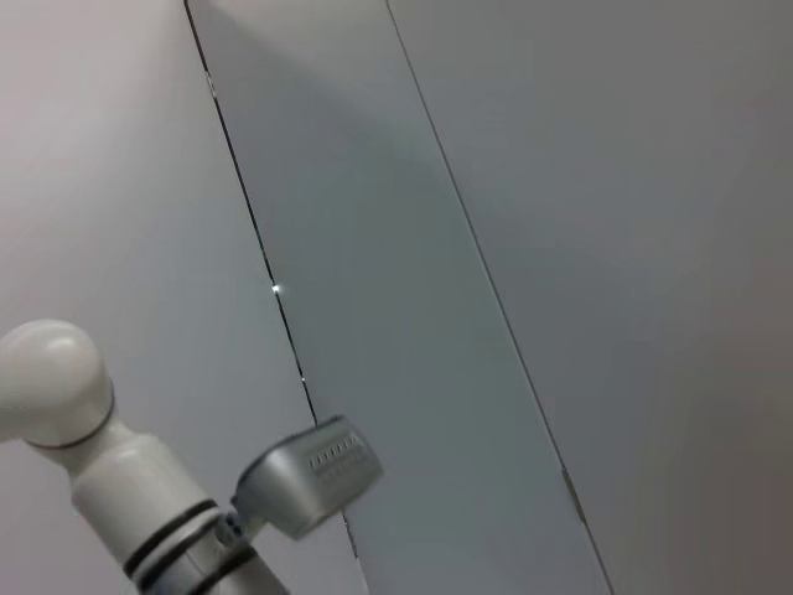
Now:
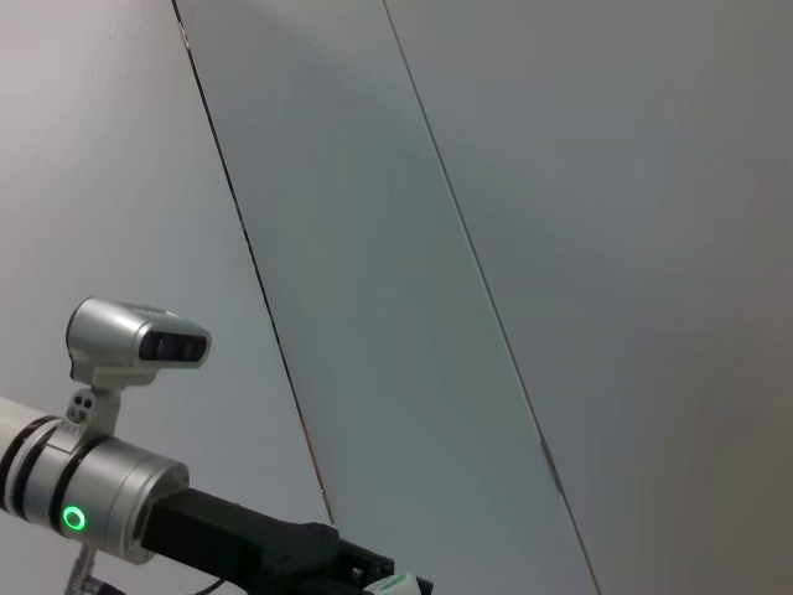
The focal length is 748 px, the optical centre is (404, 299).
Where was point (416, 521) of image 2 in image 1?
[438, 551]
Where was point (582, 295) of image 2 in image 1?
[601, 326]
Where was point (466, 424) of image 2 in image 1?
[487, 454]
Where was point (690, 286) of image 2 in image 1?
[706, 318]
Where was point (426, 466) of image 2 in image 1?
[448, 496]
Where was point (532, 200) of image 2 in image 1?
[549, 234]
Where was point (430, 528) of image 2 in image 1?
[452, 558]
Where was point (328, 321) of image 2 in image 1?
[350, 353]
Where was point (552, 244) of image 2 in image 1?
[569, 277]
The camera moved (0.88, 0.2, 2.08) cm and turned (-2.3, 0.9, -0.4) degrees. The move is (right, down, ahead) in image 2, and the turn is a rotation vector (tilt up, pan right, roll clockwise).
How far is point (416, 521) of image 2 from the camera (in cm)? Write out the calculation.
Match in image 1: (438, 551)
Lens distortion: small
With the camera's turn undone = (438, 551) rotated by (2.3, -0.9, 0.4) degrees = (424, 518)
Shift in x = 424 − 416 = 8 px, too small to triangulate
Depth by eye ≈ 83.3 cm
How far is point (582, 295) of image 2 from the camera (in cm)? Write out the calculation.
Match in image 1: (601, 326)
Lens distortion: small
With the camera's turn undone = (601, 326) rotated by (2.3, -0.9, 0.4) degrees = (588, 297)
Shift in x = 588 − 582 = 6 px, too small to triangulate
Depth by eye ≈ 62.0 cm
